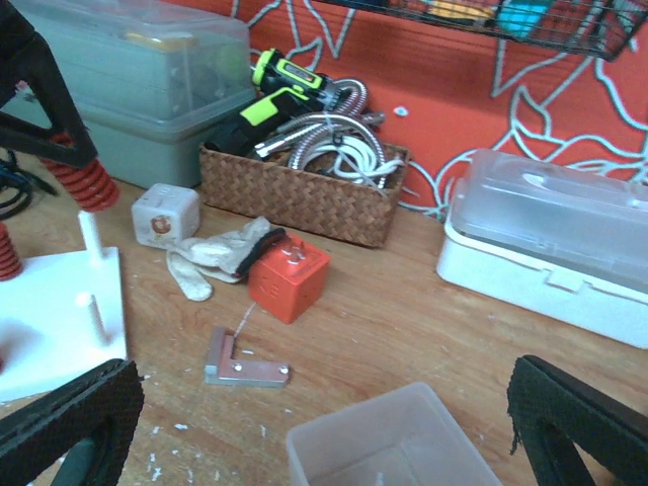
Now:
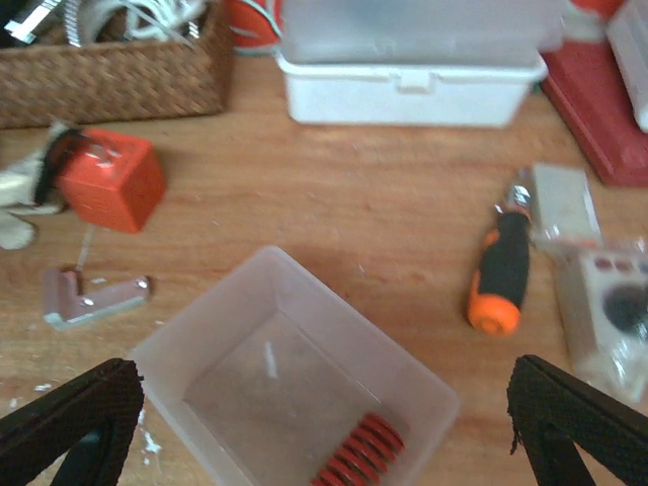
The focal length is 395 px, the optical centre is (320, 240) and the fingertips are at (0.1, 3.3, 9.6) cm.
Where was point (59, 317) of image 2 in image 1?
[215, 371]
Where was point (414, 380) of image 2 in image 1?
out of view
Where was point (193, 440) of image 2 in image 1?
out of view
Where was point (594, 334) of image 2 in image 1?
out of view
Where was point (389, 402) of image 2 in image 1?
out of view
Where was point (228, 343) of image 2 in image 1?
[346, 458]
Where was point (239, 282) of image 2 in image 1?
[384, 405]
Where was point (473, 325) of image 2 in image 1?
out of view
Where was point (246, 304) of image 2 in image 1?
[380, 427]
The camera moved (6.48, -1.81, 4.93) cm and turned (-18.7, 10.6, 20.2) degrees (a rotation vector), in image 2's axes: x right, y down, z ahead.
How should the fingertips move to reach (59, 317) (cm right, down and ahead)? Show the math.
Same point in image 1: (215, 371)
Lens distortion: small
With the camera's turn undone = (215, 371) rotated by (18.7, -10.6, -20.2) degrees = (173, 283)
Shift in x = 173 - 59 = 114 px
Pixels from centre = 173 - 320 = -147 px
Depth = (focal length · move right - pixels from centre · move ahead) / shift = (395 · 6.48 - (-147) · 4.93) / 114 = (2559.6 - (-724.71)) / 114 = 3284.31 / 114 = 28.8 cm
Right of the camera ≈ -19.4 cm
Down from the camera ≈ 5.7 cm
From the fingertips = (right, down, depth) - fingertips = (-19.4, 5.7, 28.8) - (0.1, 3.3, 9.6) = (-19.5, 2.4, 19.2) cm
Between the fingers? no
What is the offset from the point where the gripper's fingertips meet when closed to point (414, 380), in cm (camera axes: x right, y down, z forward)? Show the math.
Same point in image 1: out of view, so can't triangulate
Estimated depth ≈ 21.5 cm
Right of the camera = (x - centre x) · depth / focal length = (414 - 320) · 21.5 / 395 = 5.1 cm
Down from the camera = (y - centre y) · depth / focal length = (380 - 240) · 21.5 / 395 = 7.6 cm
From the fingertips = (right, down, depth) - fingertips = (5.1, 7.6, 21.5) - (0.1, 3.3, 9.6) = (5.0, 4.3, 11.9) cm
Between the fingers? no
